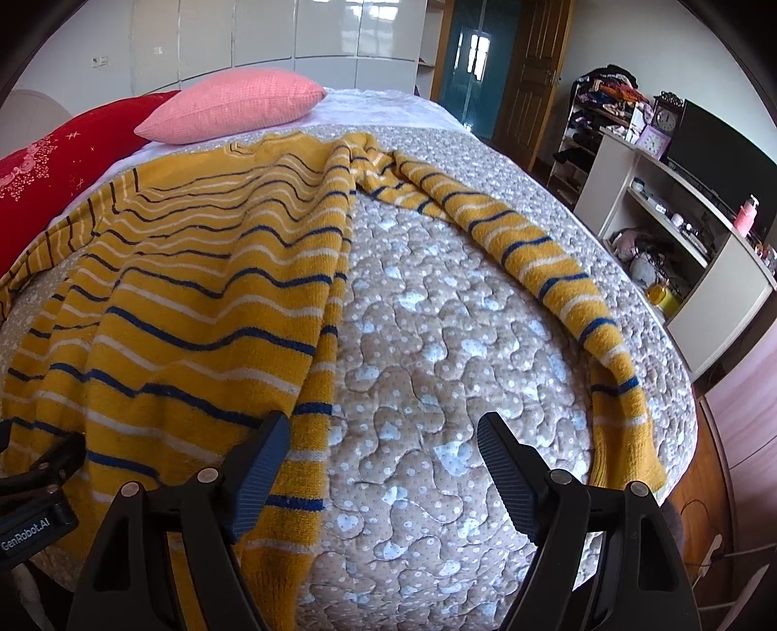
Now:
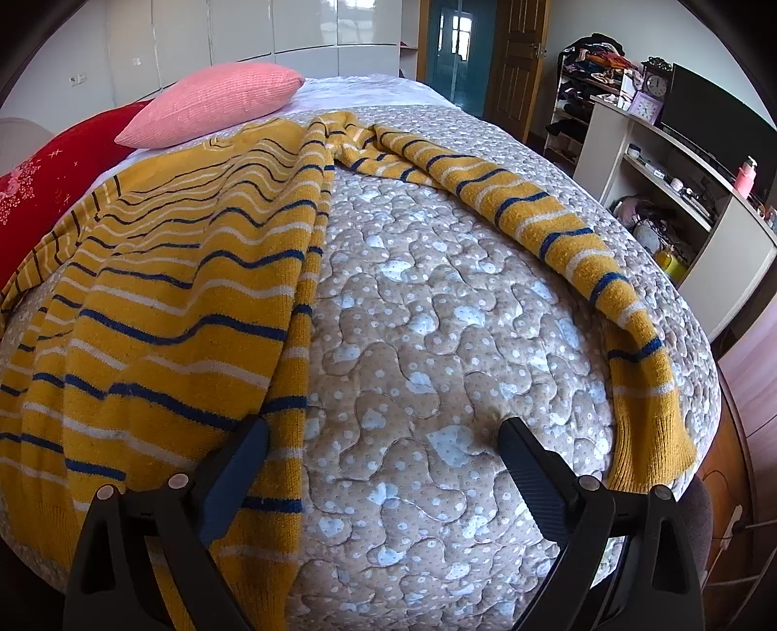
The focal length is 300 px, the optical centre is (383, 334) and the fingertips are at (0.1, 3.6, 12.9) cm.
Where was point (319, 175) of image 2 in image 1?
[345, 202]
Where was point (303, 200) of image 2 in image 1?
[331, 227]
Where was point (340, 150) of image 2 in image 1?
[362, 176]
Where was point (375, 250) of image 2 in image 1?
[393, 280]
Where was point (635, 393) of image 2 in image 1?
[612, 423]
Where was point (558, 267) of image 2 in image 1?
[554, 309]
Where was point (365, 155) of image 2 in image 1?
[385, 183]
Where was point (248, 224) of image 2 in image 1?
[278, 243]
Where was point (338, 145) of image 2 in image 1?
[361, 171]
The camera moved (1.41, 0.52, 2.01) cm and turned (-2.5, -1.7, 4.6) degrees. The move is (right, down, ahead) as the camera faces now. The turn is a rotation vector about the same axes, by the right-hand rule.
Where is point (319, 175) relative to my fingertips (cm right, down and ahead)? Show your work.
Same point in image 1: (345, 202)
Lens distortion: too large to triangulate
Depth ~ 18.4 cm
Right of the camera ~ -4.4 cm
Down from the camera ~ -11.0 cm
Offset = (right, down, depth) - fingertips = (-4.4, -11.0, 18.4) - (0.1, 3.6, 12.9) = (-4.5, -14.6, 5.5) cm
Between the fingers? no
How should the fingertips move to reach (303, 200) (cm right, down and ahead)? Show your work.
Same point in image 1: (331, 227)
Lens distortion: too large to triangulate
Depth ~ 16.6 cm
Right of the camera ~ -4.9 cm
Down from the camera ~ -8.2 cm
Offset = (right, down, depth) - fingertips = (-4.9, -8.2, 16.6) - (0.1, 3.6, 12.9) = (-5.0, -11.8, 3.7) cm
Between the fingers? no
